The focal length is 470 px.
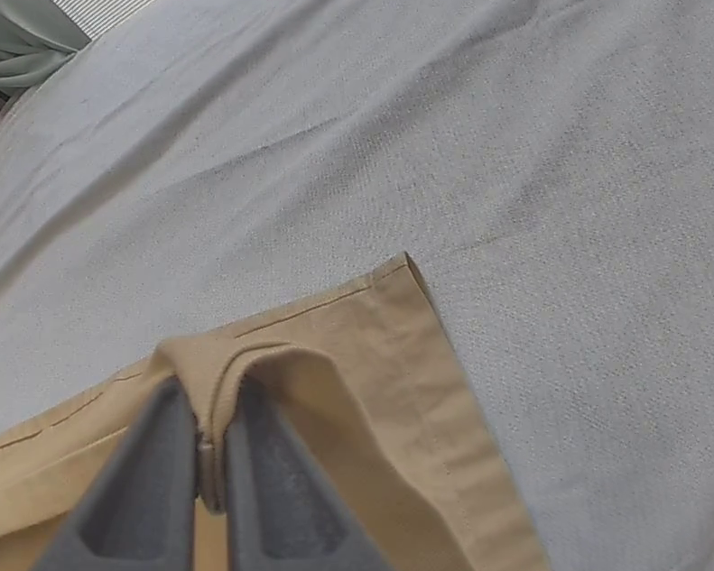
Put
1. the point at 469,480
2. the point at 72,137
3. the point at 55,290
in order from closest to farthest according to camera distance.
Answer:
the point at 469,480
the point at 55,290
the point at 72,137

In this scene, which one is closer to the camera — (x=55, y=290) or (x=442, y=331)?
(x=442, y=331)

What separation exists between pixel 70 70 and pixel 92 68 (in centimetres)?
14.5

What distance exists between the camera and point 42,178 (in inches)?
22.13

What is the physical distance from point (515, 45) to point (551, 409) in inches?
8.84

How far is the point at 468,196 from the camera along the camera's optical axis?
0.262 metres

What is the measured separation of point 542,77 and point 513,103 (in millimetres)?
26

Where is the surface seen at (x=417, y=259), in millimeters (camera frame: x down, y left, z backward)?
(-13, -32, -260)

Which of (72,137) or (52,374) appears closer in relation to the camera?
(52,374)

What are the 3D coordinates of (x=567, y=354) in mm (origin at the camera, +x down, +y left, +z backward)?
(32, -89, -206)

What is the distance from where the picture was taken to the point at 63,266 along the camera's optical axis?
0.416m

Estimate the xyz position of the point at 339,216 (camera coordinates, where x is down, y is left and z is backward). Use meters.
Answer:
(-0.042, 0.010, -0.296)

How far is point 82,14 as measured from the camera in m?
0.903

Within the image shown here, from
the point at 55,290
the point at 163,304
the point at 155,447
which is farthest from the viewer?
the point at 55,290

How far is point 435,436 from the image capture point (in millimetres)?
211

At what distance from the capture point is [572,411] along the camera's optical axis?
195 millimetres

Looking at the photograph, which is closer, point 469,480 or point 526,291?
point 469,480

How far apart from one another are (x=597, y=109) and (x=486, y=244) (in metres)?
0.098

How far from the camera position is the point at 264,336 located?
0.902 feet

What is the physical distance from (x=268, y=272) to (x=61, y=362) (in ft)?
0.669

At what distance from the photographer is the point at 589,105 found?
249 millimetres

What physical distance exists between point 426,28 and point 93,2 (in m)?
1.006

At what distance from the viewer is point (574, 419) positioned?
0.636ft
